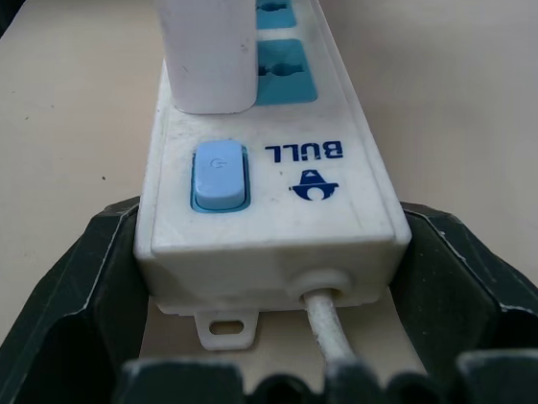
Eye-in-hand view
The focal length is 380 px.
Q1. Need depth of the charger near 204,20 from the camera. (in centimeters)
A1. 8.2 cm

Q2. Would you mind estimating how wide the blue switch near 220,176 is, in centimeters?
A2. 1.2 cm

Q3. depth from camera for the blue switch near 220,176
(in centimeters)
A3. 8.1 cm

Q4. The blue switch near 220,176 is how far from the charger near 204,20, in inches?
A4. 1.3 in

